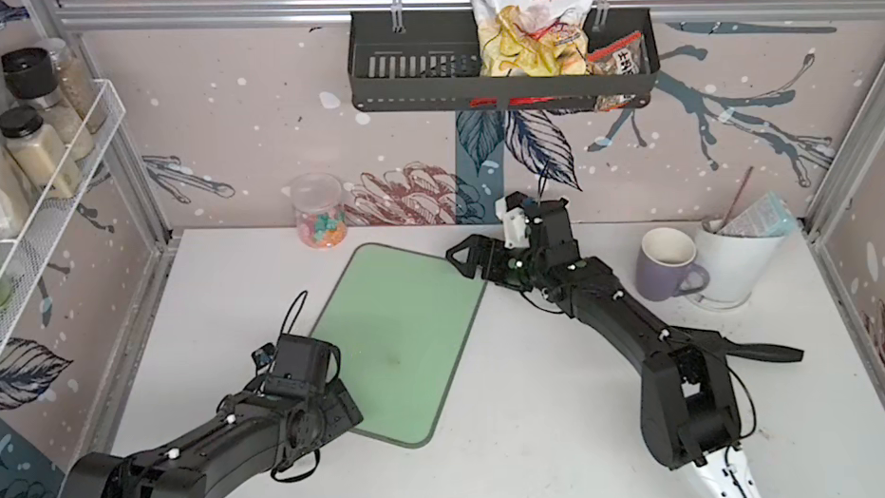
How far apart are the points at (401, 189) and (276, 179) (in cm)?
21.5
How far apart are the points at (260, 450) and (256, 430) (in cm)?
2.0
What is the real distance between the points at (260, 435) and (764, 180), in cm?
99.2
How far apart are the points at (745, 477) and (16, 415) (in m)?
0.891
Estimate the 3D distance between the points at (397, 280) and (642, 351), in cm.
49.9
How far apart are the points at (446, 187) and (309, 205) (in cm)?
24.5
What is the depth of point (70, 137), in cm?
83.1
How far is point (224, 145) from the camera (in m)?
1.145
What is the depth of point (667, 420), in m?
0.735
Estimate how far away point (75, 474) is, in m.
0.482
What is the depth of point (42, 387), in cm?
94.3
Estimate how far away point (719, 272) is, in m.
1.042
